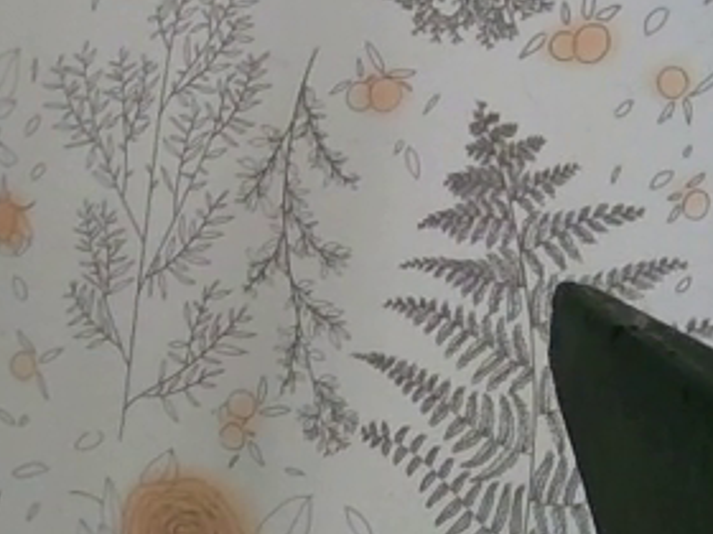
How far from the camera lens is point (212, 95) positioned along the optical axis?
0.31 meters

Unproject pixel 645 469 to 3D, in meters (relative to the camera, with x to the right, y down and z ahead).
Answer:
(0.032, 0.022, 0.118)

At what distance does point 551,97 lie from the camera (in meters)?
0.29

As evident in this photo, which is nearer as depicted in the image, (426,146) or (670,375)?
(670,375)

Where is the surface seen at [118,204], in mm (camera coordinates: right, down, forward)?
(-78, -20, 318)

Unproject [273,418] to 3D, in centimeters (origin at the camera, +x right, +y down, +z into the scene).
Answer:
(-2.6, 4.6, 31.3)

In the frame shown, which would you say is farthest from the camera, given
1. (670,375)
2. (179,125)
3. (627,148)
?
(179,125)

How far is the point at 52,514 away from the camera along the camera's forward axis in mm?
330

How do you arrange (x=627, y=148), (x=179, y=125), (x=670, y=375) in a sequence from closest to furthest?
(x=670, y=375), (x=627, y=148), (x=179, y=125)

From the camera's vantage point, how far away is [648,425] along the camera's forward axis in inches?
4.56

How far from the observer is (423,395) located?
30.4cm

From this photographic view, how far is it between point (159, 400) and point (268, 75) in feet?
0.36

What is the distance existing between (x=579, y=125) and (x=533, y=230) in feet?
0.11

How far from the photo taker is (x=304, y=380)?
0.31 meters

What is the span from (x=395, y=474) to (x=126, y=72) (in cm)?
15.1

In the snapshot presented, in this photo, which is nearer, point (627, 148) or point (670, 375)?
point (670, 375)

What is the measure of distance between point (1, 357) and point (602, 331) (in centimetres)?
25.1

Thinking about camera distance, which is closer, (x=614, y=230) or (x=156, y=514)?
(x=614, y=230)

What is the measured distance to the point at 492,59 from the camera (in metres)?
0.29

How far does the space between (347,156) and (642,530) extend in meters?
0.20

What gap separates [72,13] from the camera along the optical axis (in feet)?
1.04

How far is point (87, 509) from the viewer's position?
12.89 inches
